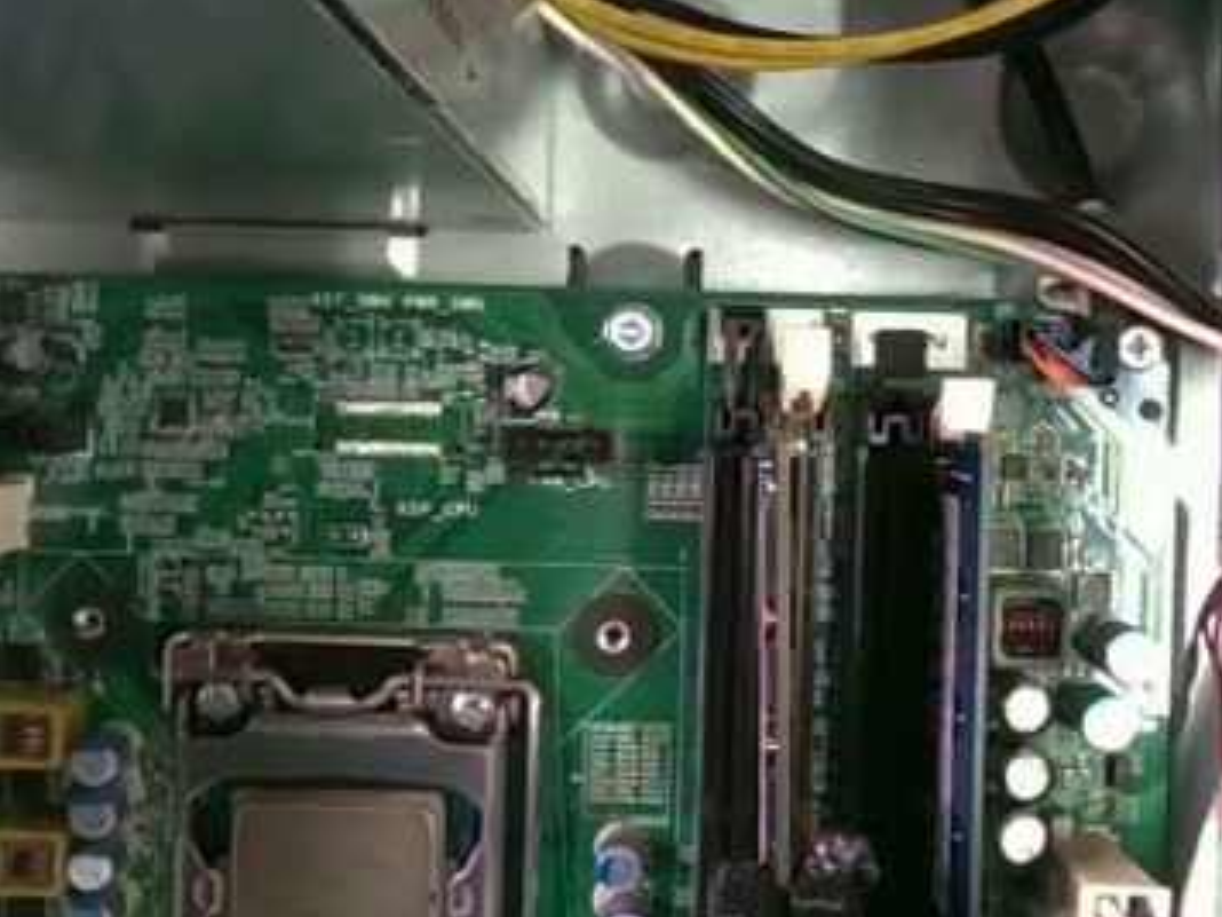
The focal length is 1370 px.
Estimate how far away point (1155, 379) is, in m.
0.196
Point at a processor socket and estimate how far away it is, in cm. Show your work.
Pixel: (344, 891)
Edge pixels: (228, 908), (444, 908)
Size in pixels = 444 − 228 = 216 px
Physical size ≈ 3.0 cm
Distance from the camera = focal length × physical size / size in pixels = 1370 × 3.0 / 216 = 19.0 cm
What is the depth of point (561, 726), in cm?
19.5
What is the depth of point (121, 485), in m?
0.195
